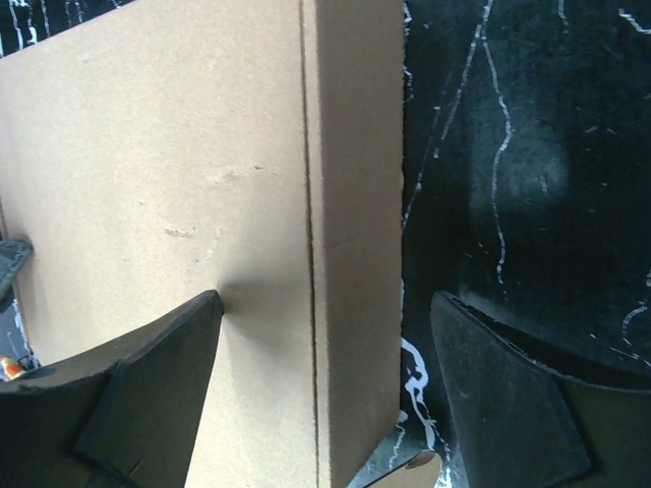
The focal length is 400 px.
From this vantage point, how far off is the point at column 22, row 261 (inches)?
9.6 inches
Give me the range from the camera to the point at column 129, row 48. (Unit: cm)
15.1 centimeters
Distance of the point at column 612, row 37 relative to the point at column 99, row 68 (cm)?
19.0 centimeters
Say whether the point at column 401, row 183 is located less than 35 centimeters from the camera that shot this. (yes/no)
yes
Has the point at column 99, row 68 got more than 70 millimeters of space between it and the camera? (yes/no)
yes
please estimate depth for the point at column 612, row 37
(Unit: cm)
12.0 centimeters
